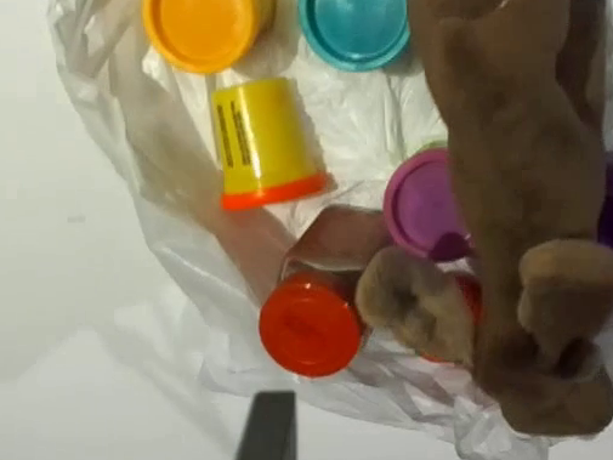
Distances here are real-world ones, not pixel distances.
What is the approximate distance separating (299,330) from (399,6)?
0.463 ft

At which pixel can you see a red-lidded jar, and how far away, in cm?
(312, 325), 36.9 cm

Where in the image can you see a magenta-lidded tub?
(423, 204)

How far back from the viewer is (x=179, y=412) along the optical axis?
54.1 centimetres

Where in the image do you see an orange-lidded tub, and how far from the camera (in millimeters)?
(197, 12), 400 millimeters

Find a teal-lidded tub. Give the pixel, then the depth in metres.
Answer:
(355,6), 0.381 metres

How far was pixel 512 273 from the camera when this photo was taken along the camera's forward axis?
313 millimetres

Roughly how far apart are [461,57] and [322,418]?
0.908 ft

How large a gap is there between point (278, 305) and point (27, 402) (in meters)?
0.268

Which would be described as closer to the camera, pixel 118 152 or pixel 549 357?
pixel 549 357

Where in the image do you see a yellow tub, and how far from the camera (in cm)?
(265, 140), 42.1 cm

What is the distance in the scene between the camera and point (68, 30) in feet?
1.308

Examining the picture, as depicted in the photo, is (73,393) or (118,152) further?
(73,393)

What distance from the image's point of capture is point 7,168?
1.682 feet

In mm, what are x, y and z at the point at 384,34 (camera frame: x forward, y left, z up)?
(380, -33, 82)

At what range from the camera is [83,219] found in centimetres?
51.1

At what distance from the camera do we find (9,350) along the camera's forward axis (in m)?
0.557

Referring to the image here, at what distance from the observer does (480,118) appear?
303 millimetres

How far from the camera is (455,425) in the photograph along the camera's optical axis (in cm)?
40.6

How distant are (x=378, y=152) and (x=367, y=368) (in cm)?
10.7

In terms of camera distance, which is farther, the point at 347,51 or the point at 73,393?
the point at 73,393

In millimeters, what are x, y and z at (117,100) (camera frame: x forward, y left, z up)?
(409, 84, 57)
